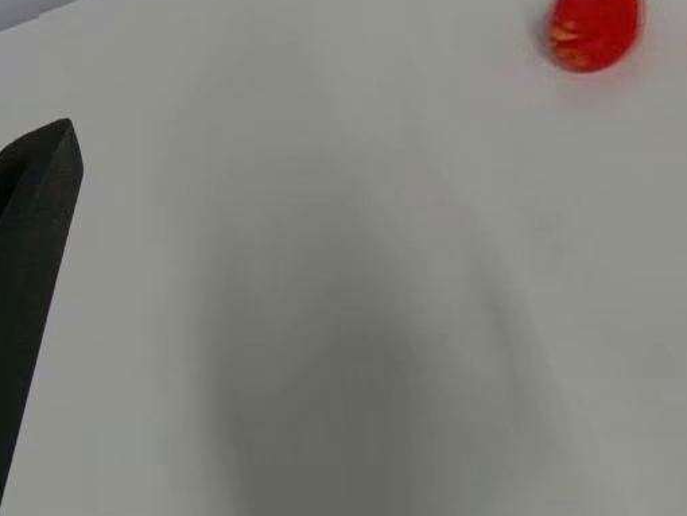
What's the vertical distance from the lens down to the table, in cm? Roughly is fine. 33 cm
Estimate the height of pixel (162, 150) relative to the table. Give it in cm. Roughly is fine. 0 cm
